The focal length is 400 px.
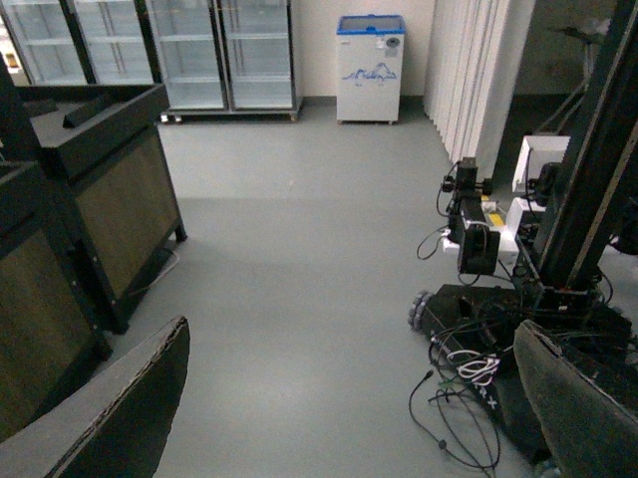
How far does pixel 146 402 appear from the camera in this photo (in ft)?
0.26

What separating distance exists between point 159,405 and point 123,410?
0.52 inches

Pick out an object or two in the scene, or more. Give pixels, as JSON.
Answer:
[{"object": "white chest freezer", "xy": [369, 55]}]

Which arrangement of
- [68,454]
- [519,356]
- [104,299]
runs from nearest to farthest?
[68,454] < [519,356] < [104,299]

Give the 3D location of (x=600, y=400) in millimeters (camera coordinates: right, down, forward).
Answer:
(53, 29, 74)

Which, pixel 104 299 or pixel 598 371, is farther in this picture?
pixel 104 299

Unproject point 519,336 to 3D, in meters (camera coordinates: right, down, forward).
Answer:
(0.051, 0.023, 0.100)

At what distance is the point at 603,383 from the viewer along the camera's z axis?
7.5 centimetres

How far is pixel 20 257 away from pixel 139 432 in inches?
43.93

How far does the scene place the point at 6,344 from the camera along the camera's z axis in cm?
90.5

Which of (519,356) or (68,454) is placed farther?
(519,356)

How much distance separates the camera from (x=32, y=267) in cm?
99.2

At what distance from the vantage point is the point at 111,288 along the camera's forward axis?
4.228 feet

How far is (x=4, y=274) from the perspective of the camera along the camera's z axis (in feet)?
2.98

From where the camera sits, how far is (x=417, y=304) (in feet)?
3.90

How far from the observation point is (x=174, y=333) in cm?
9.0
